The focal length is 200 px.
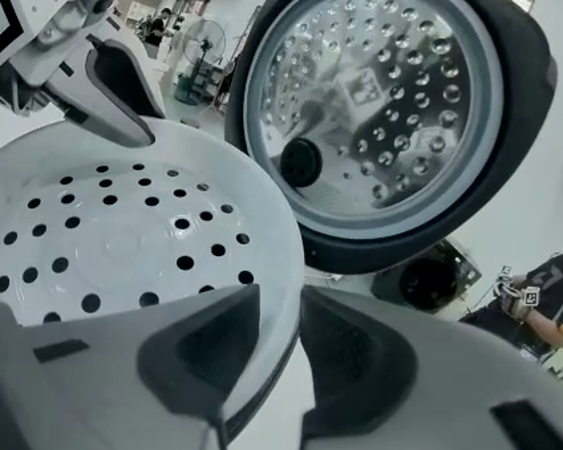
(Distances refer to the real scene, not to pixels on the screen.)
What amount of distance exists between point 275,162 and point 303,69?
97mm

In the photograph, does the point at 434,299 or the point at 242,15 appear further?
the point at 242,15

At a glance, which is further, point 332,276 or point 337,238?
point 332,276

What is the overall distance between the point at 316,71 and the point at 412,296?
200.5 centimetres

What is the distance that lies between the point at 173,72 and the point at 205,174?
5.074 metres

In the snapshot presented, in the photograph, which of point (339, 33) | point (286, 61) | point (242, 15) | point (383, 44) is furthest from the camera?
point (242, 15)

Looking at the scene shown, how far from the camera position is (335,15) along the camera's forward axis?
11.5cm

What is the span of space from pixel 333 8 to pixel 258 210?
19.4 cm

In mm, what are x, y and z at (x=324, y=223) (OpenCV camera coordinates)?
(38, -1, 176)

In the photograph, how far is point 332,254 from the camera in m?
0.171

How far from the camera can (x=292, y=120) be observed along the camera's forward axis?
0.176m

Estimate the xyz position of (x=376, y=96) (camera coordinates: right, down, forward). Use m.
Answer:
(0.070, -0.092, 0.118)

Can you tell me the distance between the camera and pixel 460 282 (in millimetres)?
1339

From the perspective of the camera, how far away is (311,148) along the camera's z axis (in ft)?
0.549

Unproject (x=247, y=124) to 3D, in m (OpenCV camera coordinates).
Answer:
(-0.039, -0.113, 0.206)

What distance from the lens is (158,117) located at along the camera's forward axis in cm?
15.6

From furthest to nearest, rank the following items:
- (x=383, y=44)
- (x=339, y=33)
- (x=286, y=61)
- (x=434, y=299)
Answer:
(x=434, y=299)
(x=286, y=61)
(x=339, y=33)
(x=383, y=44)

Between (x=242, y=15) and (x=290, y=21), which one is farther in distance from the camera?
(x=242, y=15)

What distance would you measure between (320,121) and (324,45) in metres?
0.072

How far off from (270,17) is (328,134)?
0.476 feet

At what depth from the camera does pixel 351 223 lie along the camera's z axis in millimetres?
161

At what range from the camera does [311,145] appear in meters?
0.168

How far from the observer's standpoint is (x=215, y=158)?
0.504 feet
